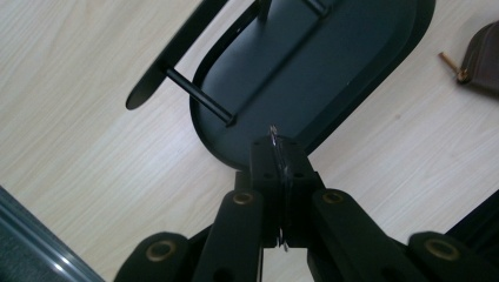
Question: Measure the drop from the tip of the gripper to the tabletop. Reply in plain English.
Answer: The drop is 7.4 inches.

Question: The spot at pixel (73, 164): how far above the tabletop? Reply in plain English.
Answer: It's 0.0 inches up.

